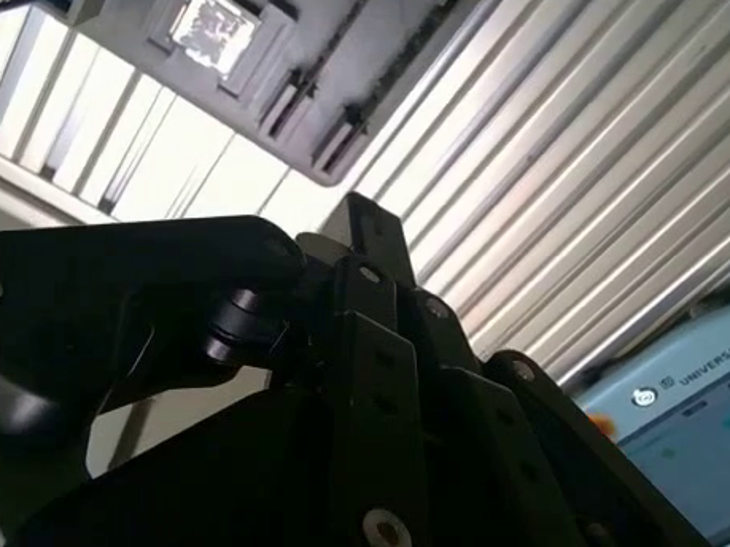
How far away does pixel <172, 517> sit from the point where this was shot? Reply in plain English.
Looking through the camera, pixel <172, 517> is about 64 millimetres away.
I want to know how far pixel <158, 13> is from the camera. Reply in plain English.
Pixel <158, 13> has a depth from the camera of 311 millimetres.
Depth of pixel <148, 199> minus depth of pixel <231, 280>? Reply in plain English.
Compared with pixel <231, 280>, pixel <148, 199> is farther from the lens by 284 millimetres.
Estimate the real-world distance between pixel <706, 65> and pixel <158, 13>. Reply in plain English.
Measured in 3D, the distance from pixel <706, 65> to pixel <158, 13> is 298 millimetres.
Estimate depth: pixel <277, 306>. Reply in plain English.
The z-distance from the camera to pixel <277, 306> is 110 millimetres.
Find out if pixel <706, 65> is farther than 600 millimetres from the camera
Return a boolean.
False
